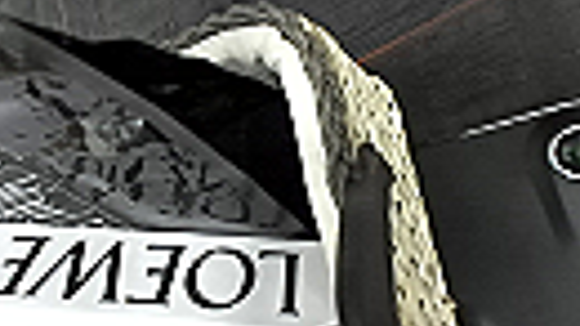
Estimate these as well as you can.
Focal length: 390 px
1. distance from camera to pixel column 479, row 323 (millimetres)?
approximately 421 millimetres
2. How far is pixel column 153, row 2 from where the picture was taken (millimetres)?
approximately 1124 millimetres
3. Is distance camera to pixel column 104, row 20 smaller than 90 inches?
yes
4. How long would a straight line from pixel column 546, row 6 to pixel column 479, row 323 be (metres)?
approximately 0.532 metres
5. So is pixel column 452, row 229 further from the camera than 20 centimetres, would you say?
yes
